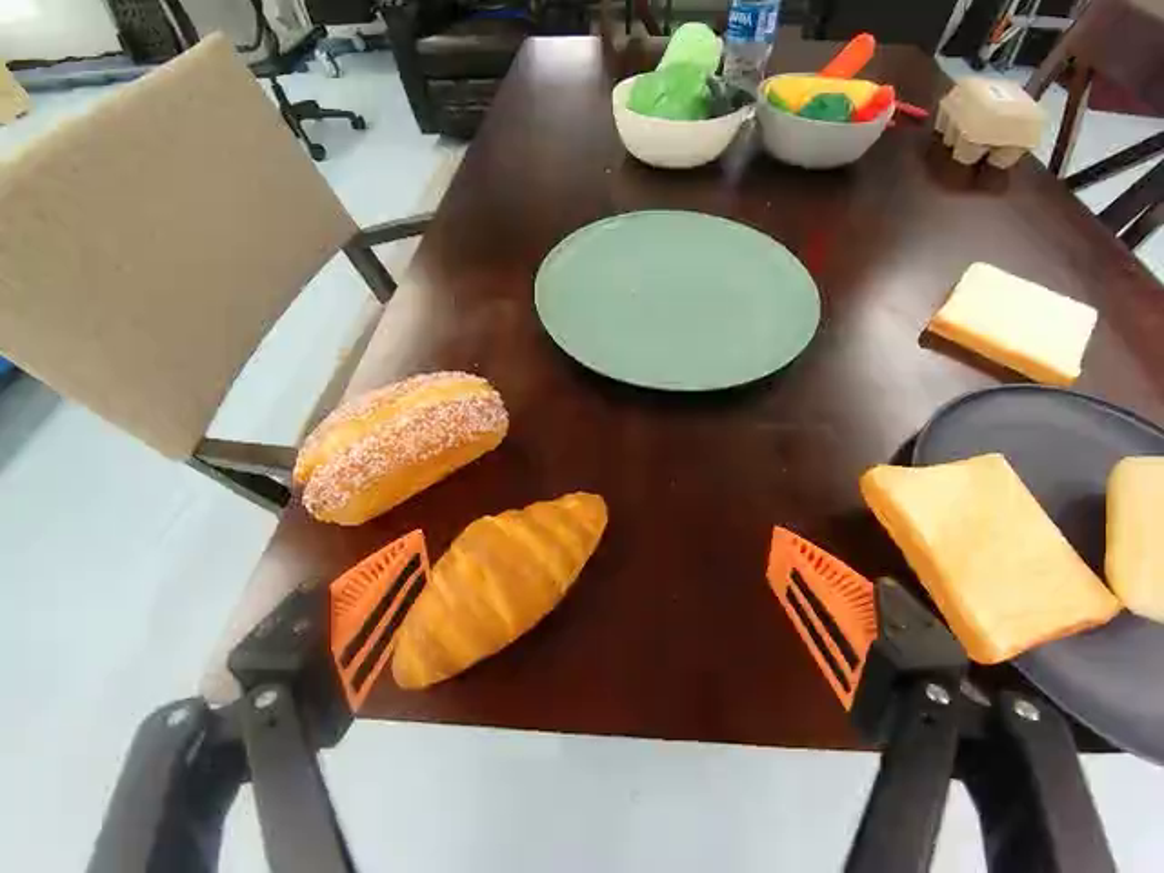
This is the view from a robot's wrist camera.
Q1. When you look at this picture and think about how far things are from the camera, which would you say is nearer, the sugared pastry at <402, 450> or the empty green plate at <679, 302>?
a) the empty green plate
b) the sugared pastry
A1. b)

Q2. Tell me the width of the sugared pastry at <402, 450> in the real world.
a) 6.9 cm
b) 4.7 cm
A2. a)

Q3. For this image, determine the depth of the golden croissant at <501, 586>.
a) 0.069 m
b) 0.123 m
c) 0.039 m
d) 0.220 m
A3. d)

